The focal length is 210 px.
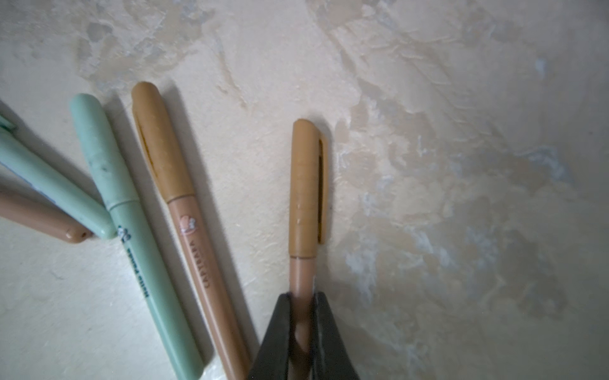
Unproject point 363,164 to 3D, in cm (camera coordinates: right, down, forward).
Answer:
(3.1, -1.1, 10.6)

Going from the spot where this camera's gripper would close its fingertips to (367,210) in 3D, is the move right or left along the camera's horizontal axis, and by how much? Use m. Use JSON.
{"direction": "right", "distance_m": 0.033}

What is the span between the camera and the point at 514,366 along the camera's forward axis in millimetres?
93

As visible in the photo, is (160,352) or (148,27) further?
(148,27)

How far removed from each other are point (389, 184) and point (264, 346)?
3.21 inches

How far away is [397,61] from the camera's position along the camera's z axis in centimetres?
11.3

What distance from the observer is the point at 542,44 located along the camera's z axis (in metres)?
0.111

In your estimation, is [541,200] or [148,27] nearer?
[541,200]

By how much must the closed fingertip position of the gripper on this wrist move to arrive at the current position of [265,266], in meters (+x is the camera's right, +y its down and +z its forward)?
(-0.016, -0.015, 0.008)

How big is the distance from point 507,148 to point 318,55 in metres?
0.104

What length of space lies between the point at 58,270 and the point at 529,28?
267mm

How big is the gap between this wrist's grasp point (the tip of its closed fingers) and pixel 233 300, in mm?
32

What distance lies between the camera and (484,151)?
0.344ft

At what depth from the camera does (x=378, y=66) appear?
0.370ft

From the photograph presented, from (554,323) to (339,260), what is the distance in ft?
0.316

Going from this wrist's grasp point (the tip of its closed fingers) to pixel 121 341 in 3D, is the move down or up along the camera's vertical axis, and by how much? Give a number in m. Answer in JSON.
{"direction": "down", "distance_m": 0.018}

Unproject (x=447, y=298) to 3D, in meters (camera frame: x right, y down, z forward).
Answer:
(0.066, 0.047, 0.097)

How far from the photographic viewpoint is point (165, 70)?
4.64 inches

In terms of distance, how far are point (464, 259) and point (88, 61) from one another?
22.0 centimetres

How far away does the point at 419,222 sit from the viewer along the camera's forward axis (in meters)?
0.102

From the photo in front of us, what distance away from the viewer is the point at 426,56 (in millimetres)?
112

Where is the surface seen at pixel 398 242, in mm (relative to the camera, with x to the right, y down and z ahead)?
(46, 24, 101)

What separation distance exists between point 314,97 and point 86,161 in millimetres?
125

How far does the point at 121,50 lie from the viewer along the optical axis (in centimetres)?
12.1
